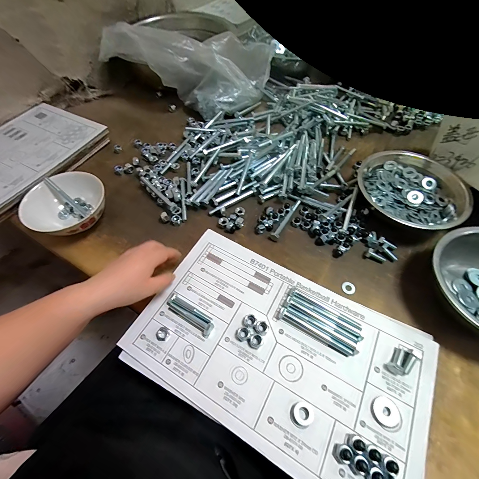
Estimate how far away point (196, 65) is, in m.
0.569
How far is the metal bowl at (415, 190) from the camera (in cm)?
45.4
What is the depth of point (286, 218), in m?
0.443
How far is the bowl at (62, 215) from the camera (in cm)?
43.6
